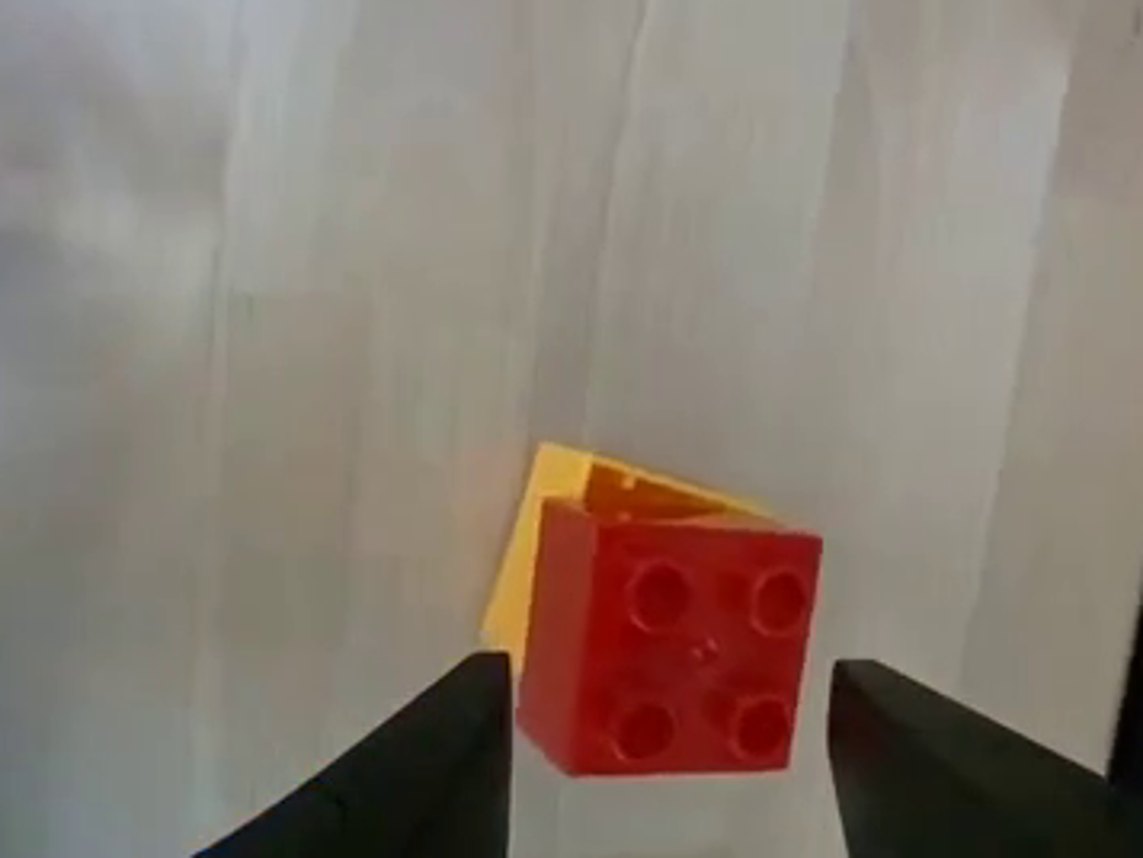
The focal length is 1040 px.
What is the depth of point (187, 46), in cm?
13.7
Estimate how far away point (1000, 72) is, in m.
0.184
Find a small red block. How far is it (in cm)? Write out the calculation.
Location: (670, 645)
Endpoints: (530, 613), (806, 653)
Size in pixels = sqrt((806 - 530)^2 + (653 - 613)^2) = 279 px
Actual size ≈ 3.6 cm
Depth = focal length * actual size / size in pixels = 1040 * 3.6 / 279 = 13.4 cm
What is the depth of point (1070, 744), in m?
0.222
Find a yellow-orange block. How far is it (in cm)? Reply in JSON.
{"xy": [561, 478], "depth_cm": 15.4}
